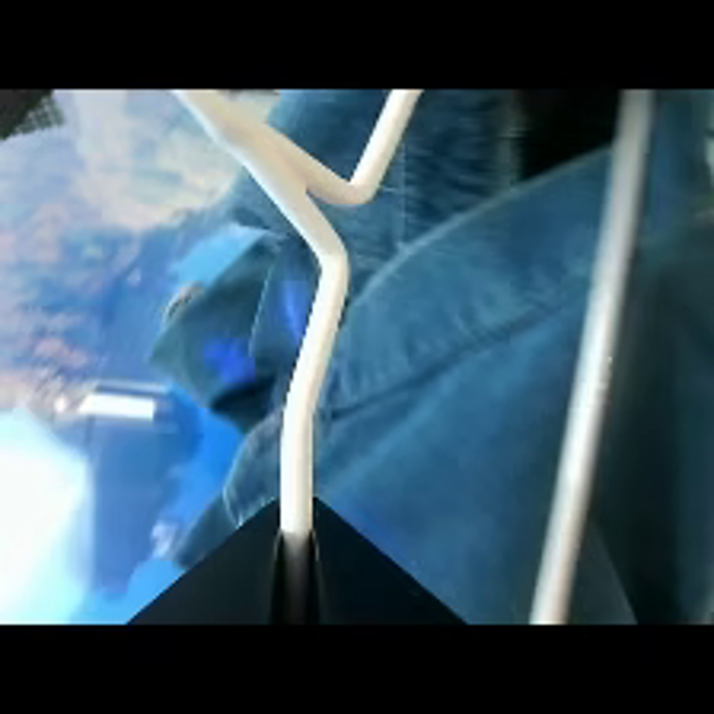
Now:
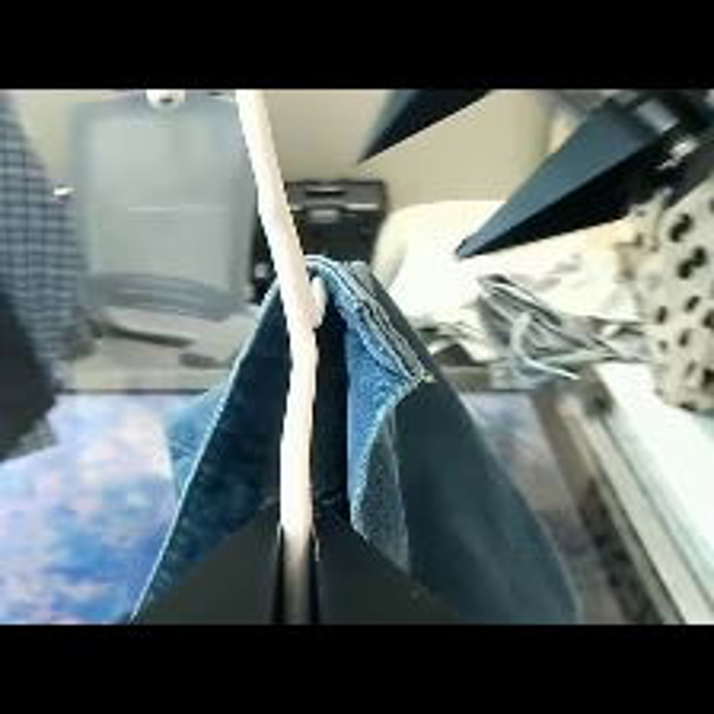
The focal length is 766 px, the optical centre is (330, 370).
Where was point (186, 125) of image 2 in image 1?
out of view
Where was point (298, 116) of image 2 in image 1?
out of view
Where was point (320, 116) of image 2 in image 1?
out of view
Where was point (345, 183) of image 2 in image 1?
out of view
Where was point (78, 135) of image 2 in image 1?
out of view
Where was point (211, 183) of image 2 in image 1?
out of view
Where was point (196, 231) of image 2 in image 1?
out of view
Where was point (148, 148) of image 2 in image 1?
out of view
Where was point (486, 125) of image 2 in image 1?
out of view
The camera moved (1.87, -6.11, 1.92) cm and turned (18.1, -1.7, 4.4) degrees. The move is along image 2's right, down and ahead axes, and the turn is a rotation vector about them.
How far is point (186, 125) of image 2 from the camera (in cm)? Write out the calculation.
In image 1: out of view, so can't triangulate
Estimated depth ~ 166.1 cm
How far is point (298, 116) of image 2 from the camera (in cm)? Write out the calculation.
In image 1: out of view, so can't triangulate
Estimated depth ~ 342.8 cm
